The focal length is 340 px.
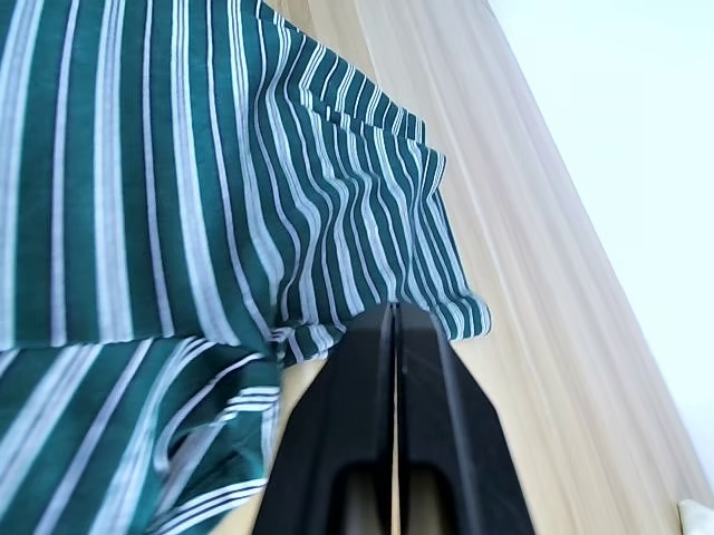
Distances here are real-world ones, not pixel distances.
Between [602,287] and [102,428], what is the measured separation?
0.687m

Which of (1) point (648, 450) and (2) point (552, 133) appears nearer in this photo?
(1) point (648, 450)

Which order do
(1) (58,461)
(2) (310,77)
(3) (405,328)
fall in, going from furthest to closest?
(2) (310,77) → (1) (58,461) → (3) (405,328)

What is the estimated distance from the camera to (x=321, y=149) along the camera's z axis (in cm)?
25.2

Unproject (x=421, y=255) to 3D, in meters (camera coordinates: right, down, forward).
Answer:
(0.046, -0.026, 0.280)

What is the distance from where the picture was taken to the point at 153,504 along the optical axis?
0.437 ft

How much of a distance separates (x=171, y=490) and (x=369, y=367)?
0.125m

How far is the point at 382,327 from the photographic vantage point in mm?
77

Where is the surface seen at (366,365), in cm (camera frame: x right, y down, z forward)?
(0.0, 1.6, 6.8)

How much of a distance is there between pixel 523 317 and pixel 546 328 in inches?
1.86

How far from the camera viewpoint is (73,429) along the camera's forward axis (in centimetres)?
12.9

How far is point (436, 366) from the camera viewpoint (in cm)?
6.7

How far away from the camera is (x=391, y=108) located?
316 mm

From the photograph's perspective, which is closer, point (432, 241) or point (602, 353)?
point (432, 241)

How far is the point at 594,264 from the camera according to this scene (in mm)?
601

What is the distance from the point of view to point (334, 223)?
0.232 metres

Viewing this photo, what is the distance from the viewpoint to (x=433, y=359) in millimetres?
68

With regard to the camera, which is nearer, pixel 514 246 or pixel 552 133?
pixel 514 246

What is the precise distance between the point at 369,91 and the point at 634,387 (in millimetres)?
555

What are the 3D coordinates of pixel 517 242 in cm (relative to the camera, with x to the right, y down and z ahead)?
(18.6, -5.5, 41.9)

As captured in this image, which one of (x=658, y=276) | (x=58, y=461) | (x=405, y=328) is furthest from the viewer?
(x=658, y=276)

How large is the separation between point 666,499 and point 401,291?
479 mm
